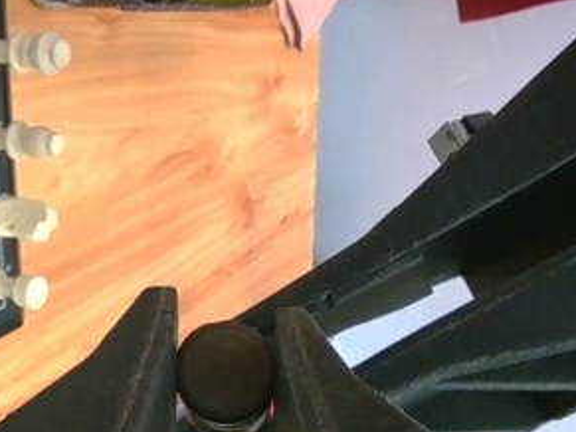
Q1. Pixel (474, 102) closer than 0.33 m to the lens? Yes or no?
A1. no

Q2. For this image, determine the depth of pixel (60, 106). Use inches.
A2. 16.2 in

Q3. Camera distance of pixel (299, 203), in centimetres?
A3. 75.8 cm

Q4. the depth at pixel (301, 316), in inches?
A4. 5.1 in

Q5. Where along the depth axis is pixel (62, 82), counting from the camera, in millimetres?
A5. 411 mm

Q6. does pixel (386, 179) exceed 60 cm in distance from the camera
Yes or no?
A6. yes

